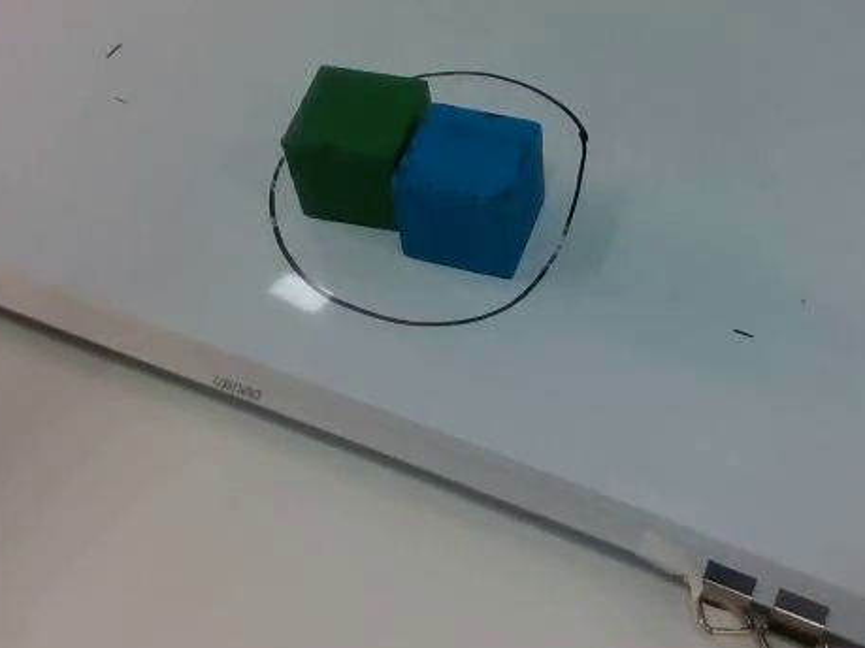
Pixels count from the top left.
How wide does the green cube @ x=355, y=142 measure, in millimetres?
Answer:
around 50 millimetres
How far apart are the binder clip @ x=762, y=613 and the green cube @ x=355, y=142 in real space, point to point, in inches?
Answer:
around 9.5 inches
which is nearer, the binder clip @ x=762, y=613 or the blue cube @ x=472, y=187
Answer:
the binder clip
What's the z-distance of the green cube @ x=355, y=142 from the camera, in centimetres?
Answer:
around 47.3 centimetres
